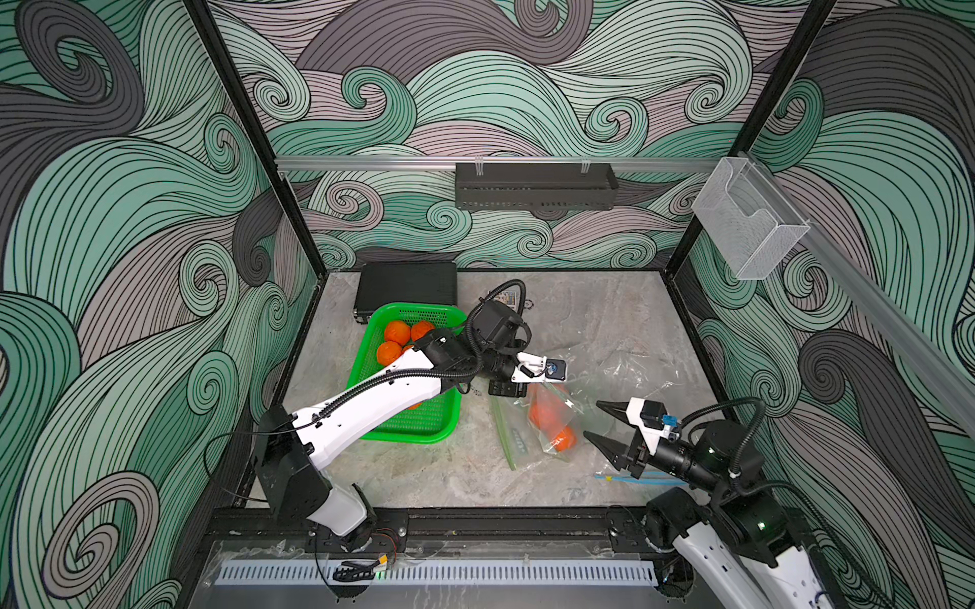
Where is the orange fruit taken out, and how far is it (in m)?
(398, 333), 0.979 m
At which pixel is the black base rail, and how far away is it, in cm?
(537, 530), 76.1 cm
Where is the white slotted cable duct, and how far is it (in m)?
(233, 575), 0.704 m
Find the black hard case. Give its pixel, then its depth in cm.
(379, 284), 112.2 cm
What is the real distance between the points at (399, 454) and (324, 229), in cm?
72.1
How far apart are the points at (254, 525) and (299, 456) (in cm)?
52.9
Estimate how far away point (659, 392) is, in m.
0.95
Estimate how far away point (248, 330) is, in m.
0.89
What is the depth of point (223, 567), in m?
0.71
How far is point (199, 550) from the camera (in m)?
0.73
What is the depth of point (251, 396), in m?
0.91
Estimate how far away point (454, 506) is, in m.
0.78
